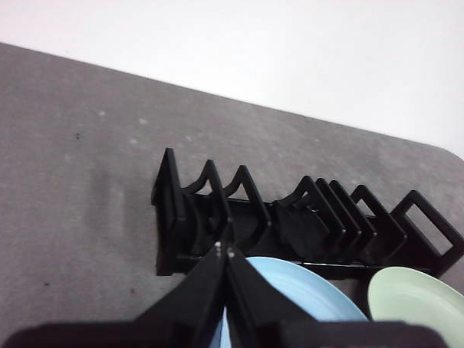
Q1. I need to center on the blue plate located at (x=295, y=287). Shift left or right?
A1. I'd say right.

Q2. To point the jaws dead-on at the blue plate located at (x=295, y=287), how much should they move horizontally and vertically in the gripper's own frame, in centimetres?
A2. It's 7.8 centimetres to the right and 16.9 centimetres down in the gripper's frame.

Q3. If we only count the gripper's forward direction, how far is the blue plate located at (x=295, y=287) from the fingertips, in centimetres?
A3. That'd be 20.5 centimetres.

